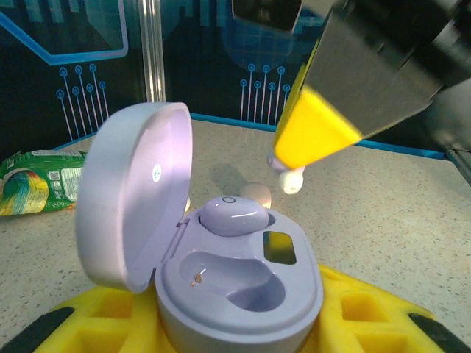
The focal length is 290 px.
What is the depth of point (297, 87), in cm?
16.5
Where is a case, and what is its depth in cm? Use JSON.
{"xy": [302, 290], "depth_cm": 6.1}
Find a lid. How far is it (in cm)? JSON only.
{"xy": [132, 191], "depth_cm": 6.9}
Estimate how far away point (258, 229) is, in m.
0.084
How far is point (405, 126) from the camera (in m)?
0.628
